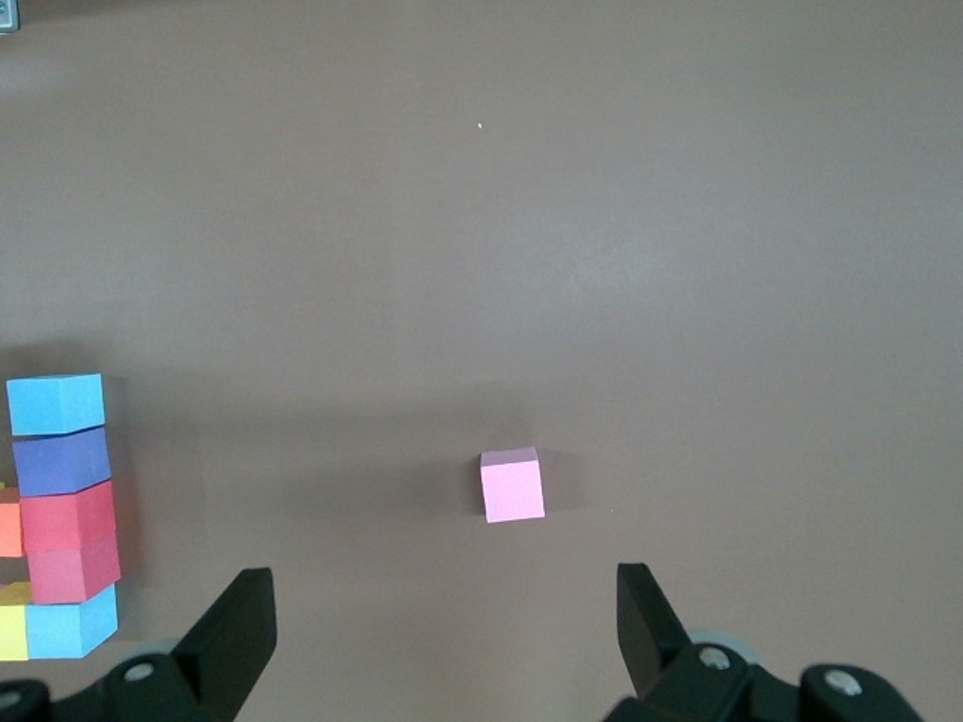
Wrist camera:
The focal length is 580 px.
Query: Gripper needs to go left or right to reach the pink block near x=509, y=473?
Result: Right, I think.
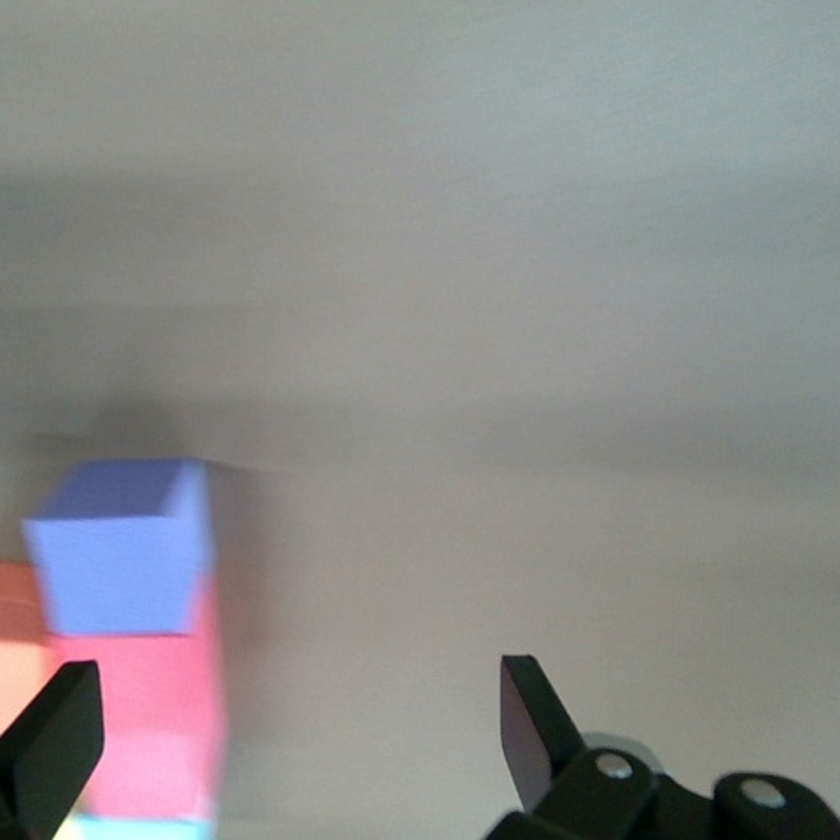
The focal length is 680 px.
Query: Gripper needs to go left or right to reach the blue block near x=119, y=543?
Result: Left, I think.
